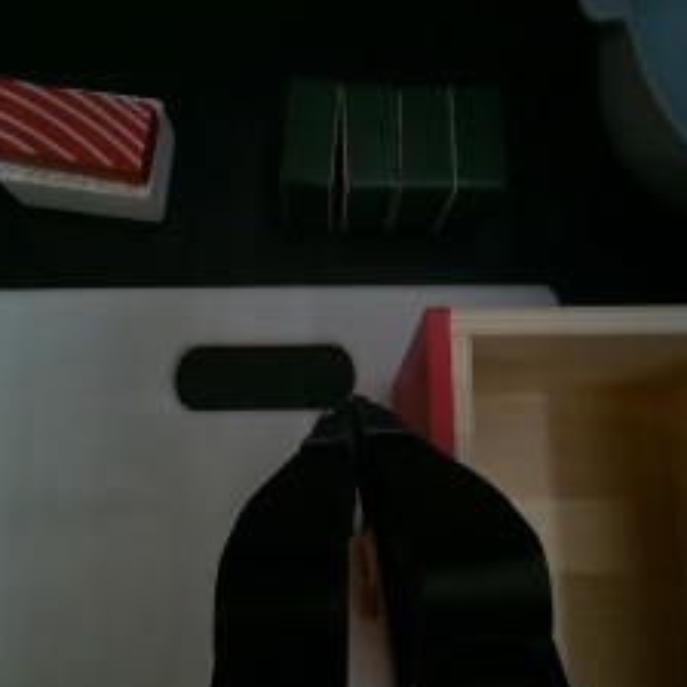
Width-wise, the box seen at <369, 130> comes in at 2.0cm.
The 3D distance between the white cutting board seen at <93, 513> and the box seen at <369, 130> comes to 16.7cm.
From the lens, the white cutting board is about 20.2cm away.
